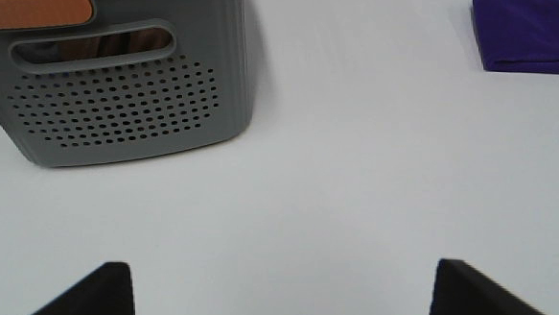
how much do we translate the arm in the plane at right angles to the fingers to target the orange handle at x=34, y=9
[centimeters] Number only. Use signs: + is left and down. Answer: [+16.4, -5.9]
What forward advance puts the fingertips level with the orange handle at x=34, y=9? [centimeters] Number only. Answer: 24.3
